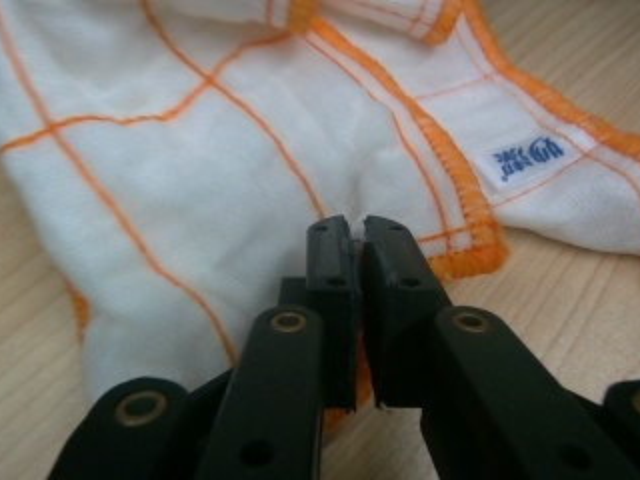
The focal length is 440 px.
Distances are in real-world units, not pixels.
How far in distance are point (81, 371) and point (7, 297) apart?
0.106 ft

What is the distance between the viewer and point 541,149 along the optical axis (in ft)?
0.377

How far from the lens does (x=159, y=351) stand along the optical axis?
87 millimetres

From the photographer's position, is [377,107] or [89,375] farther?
[377,107]

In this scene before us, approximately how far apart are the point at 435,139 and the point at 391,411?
0.069 m

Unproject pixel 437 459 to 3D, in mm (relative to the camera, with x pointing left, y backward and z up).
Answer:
(-19, -71, -36)

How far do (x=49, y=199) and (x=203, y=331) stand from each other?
0.045 meters

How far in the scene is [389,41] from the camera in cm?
14.5

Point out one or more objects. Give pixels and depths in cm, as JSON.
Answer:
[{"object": "orange hem", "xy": [451, 159], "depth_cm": 10.8}]

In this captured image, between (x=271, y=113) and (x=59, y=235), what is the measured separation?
0.062 metres

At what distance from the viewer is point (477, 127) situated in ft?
0.408

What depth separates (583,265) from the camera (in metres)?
0.120

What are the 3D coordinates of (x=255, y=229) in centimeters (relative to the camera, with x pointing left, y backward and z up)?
(1.5, -10.2, 0.3)

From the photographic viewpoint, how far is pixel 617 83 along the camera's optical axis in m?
0.156

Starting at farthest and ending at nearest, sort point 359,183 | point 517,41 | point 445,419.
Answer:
1. point 517,41
2. point 359,183
3. point 445,419

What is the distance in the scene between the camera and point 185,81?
12.6 cm

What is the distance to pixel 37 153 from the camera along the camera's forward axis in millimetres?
97

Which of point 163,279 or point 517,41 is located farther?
point 517,41
